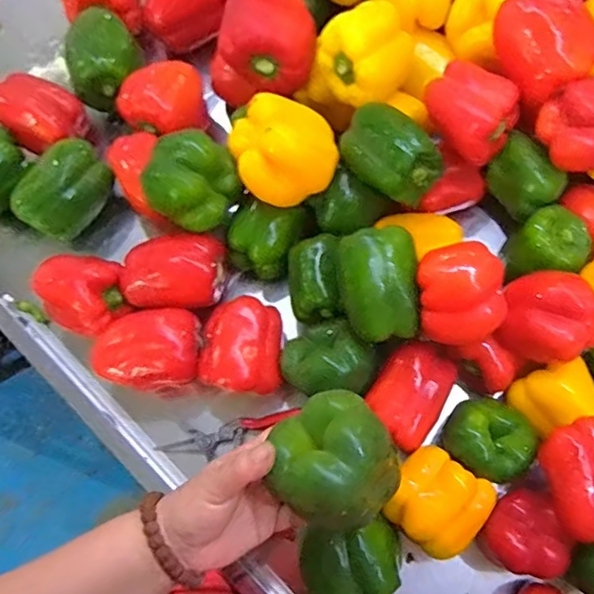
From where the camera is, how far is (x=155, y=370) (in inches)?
22.12

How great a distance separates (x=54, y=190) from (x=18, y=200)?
0.123 feet

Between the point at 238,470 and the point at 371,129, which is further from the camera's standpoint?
the point at 371,129

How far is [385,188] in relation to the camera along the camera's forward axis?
518 mm

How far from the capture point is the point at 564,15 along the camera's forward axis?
47.7 cm

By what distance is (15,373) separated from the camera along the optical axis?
151.2 cm

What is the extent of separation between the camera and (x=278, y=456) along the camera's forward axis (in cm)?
37.6

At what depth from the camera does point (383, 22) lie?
1.764 ft

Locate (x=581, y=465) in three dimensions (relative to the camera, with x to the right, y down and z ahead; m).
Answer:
(0.228, 0.135, 0.403)

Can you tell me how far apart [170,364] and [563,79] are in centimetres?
44.6

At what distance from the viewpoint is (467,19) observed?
55.8 centimetres

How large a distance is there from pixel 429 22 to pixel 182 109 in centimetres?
27.8

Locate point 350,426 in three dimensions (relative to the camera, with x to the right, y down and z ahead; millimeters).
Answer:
(38, 88, 367)

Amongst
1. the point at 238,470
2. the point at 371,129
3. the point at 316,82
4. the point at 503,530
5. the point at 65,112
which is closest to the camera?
the point at 238,470

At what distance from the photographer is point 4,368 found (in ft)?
4.953

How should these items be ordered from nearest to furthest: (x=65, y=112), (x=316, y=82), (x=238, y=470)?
(x=238, y=470), (x=316, y=82), (x=65, y=112)

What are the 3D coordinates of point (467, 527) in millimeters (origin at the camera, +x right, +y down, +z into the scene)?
(150, 203, 455)

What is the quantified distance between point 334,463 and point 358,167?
294mm

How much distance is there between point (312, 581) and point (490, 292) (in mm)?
287

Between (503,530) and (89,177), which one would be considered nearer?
(503,530)

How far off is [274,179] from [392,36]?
181 mm

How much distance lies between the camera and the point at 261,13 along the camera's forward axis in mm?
559

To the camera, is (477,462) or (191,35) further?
(191,35)
